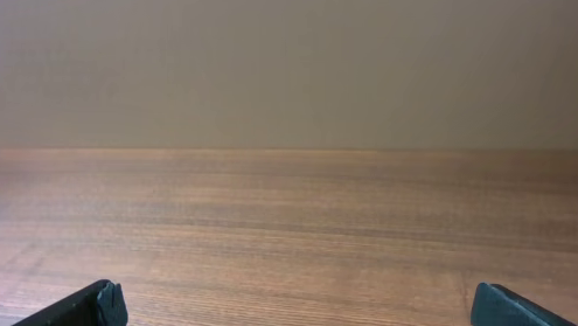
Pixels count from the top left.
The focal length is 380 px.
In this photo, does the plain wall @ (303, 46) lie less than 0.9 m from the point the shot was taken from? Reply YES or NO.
YES

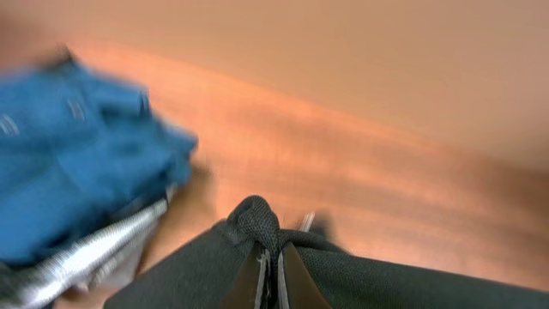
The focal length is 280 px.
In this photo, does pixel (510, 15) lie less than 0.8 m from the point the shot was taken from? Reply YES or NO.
YES

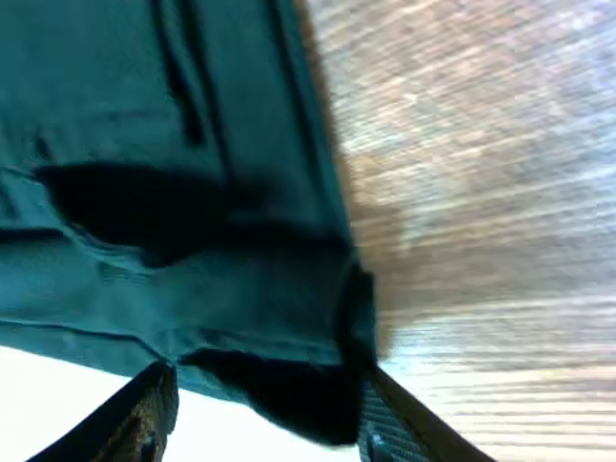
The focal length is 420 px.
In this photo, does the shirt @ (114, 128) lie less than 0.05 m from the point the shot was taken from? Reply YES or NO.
NO

